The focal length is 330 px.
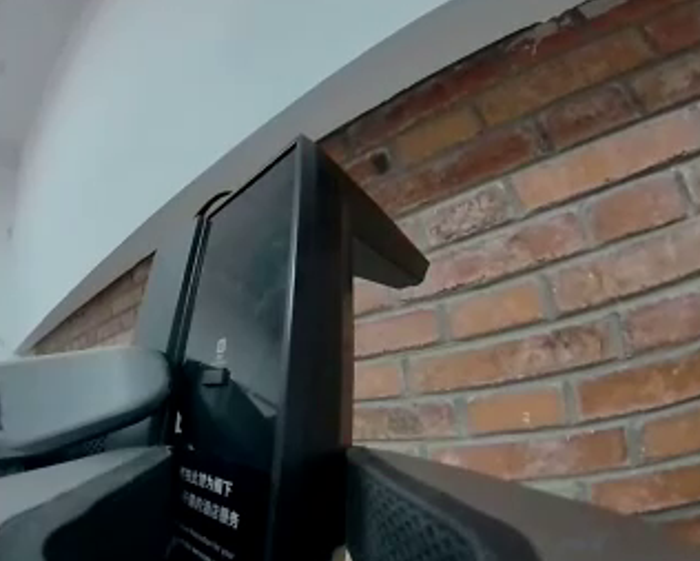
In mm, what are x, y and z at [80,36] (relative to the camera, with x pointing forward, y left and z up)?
(1082, 1236, 1249)

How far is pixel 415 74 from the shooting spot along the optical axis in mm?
395

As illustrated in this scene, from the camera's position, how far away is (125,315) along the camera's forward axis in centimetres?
84.8

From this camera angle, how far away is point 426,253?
0.443 m

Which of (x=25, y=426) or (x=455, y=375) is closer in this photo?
(x=25, y=426)

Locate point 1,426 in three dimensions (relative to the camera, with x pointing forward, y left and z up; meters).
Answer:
(0.065, 0.109, -0.049)

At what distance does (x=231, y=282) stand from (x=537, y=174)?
0.394 metres

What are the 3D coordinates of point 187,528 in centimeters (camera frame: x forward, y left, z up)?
(9.4, 5.4, -9.1)

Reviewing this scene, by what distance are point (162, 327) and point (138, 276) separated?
33.79 inches

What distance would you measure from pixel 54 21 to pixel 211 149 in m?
2.108

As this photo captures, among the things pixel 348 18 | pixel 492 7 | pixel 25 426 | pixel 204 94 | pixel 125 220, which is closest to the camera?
pixel 25 426

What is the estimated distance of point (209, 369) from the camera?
11.0 cm

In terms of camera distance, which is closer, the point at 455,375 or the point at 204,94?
the point at 455,375

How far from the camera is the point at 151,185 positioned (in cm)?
54.6

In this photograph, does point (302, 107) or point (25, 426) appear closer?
point (25, 426)

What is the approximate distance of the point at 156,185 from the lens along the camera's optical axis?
538 mm

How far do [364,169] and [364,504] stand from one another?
0.462 m

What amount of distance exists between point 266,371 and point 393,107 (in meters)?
0.477

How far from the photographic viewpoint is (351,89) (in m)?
0.391

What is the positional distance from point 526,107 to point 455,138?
97 mm

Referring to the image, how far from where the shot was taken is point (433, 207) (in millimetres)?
442

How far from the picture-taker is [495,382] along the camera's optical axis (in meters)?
0.388

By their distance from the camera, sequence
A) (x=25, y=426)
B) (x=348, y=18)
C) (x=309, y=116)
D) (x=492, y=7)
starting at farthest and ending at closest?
(x=309, y=116), (x=348, y=18), (x=492, y=7), (x=25, y=426)
